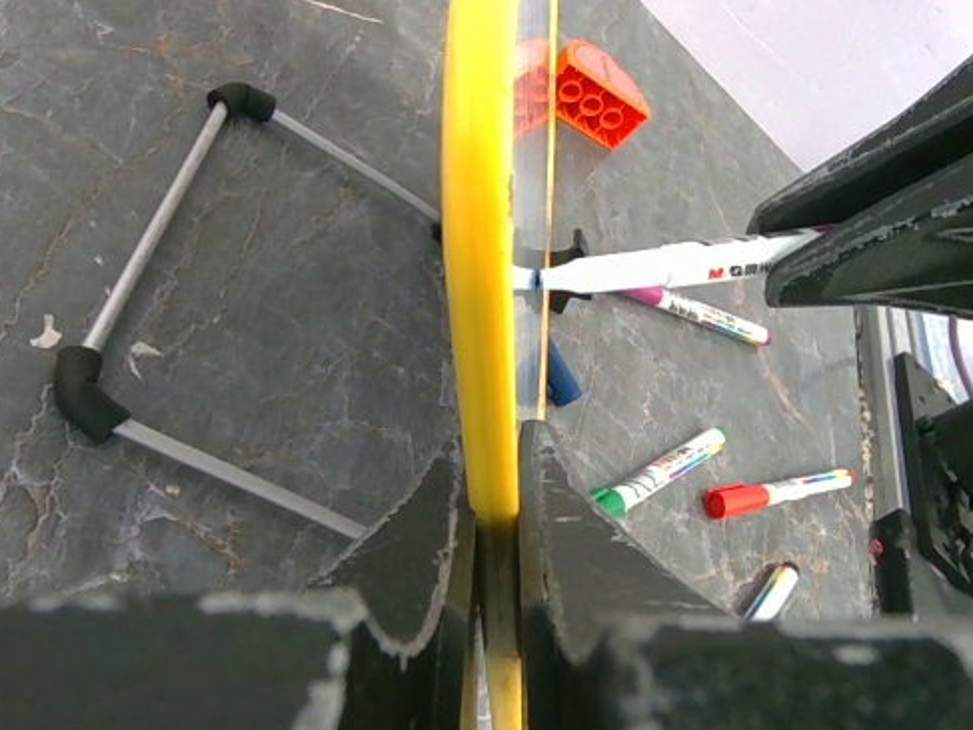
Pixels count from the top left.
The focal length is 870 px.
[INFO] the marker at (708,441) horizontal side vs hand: right
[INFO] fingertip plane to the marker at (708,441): 13 centimetres
